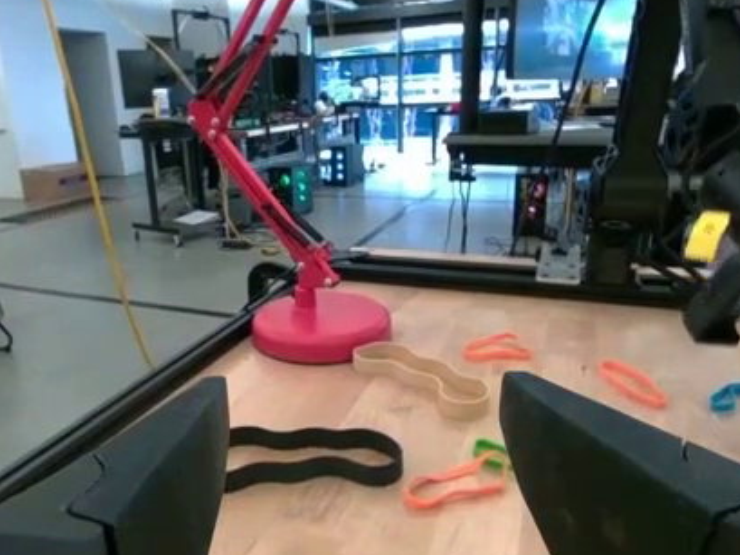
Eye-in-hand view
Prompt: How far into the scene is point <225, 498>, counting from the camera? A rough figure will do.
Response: It's about 0.4 m away.

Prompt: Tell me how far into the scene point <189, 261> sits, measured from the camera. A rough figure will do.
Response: That's 3.8 m.

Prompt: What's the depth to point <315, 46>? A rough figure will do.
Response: It's 4.7 m away.

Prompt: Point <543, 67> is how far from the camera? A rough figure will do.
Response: That's 1.3 m.

